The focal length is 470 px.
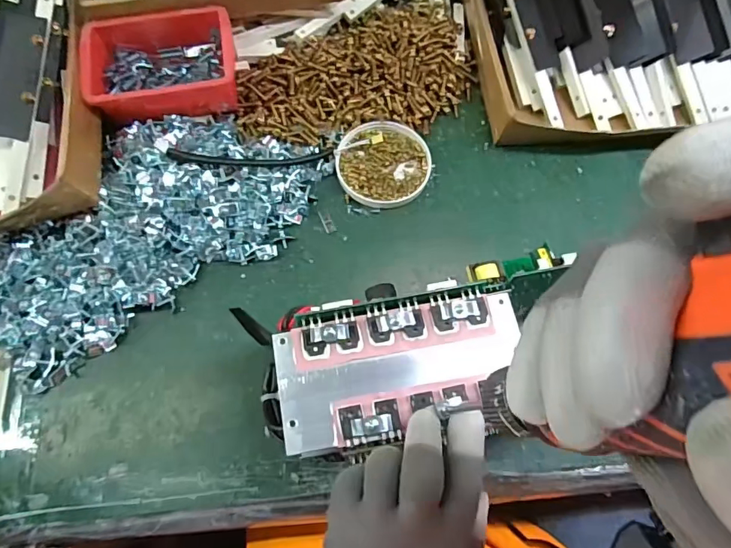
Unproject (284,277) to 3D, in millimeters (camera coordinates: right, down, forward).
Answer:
(-79, 4, 463)

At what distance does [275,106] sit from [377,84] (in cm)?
11.4

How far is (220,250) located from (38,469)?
0.794 ft

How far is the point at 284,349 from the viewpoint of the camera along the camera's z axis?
1.069ft

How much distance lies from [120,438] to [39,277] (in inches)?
6.56

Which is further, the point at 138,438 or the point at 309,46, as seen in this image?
the point at 309,46

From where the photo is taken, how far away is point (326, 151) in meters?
0.501

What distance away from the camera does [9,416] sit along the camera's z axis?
1.365ft

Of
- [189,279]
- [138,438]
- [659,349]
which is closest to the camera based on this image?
[659,349]

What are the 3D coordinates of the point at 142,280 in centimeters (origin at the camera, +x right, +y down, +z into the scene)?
(-20.9, 0.6, 44.3)

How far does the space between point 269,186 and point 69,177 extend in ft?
0.582

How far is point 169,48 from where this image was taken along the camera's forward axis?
51.1cm

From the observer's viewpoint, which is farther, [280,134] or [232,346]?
[280,134]

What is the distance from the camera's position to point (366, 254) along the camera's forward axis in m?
0.471

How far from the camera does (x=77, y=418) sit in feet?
1.374

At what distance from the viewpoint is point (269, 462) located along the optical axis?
0.403m

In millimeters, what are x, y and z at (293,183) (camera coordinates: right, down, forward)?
(-74, -92, 483)

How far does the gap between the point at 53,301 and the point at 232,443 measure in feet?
0.695

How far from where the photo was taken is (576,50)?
51.9 cm

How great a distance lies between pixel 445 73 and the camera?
20.71 inches

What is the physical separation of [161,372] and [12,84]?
0.301m

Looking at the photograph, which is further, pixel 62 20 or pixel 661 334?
pixel 62 20

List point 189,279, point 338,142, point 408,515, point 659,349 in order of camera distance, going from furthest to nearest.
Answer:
point 338,142, point 189,279, point 408,515, point 659,349
